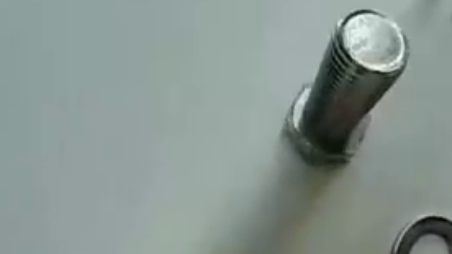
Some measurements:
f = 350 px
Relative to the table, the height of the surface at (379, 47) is 6.6cm.
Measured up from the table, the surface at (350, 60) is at 6.5cm.
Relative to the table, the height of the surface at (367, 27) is 6.6cm.
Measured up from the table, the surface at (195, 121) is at 0.0cm.
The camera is 13.3cm above the table.
